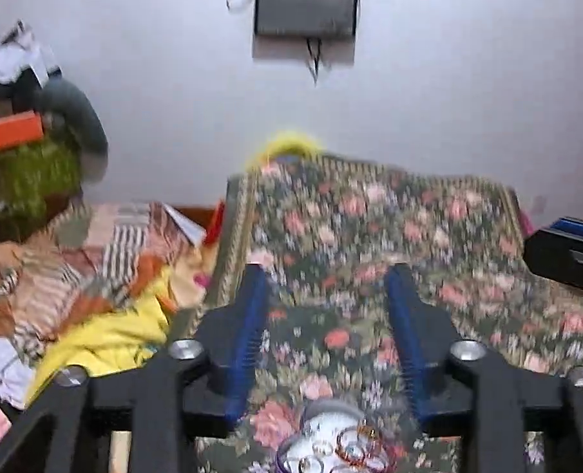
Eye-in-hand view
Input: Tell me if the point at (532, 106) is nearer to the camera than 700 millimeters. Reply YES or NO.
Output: NO
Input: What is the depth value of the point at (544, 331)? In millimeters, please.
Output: About 445 millimeters
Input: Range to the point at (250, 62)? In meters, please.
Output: About 1.509 meters
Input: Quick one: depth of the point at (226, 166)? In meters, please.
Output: About 1.719 meters
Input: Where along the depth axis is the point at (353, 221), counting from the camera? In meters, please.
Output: About 0.869 meters
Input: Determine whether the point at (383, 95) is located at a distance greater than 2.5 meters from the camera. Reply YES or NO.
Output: NO
